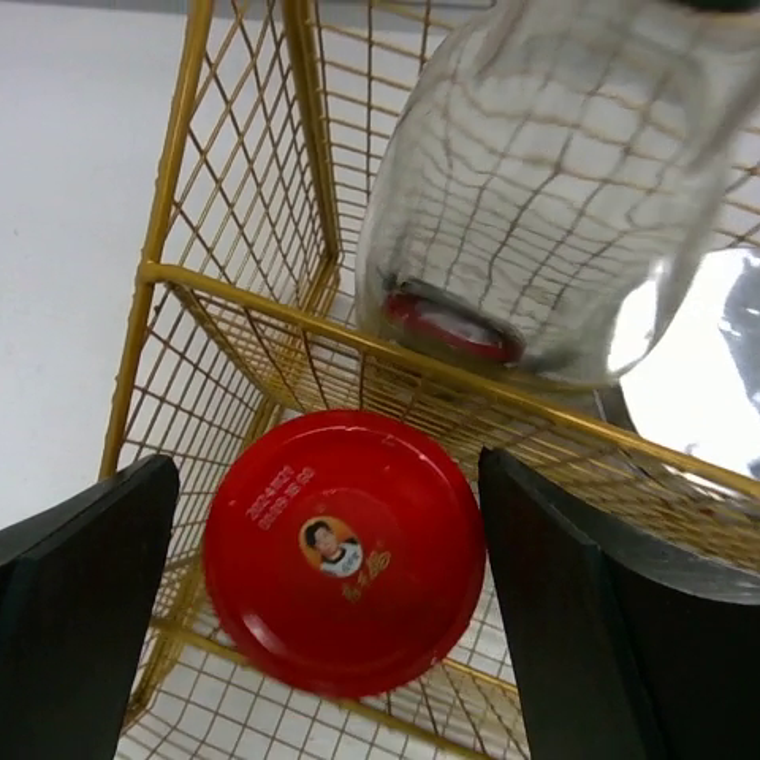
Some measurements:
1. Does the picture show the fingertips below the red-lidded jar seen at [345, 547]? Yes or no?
No.
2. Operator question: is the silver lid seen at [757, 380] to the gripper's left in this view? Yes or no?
No
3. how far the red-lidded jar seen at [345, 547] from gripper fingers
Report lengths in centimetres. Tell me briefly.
I'd put it at 2.1 centimetres.
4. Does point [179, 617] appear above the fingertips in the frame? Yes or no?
No.
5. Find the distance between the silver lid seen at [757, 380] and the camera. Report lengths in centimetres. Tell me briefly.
The silver lid seen at [757, 380] sits about 13.2 centimetres away.
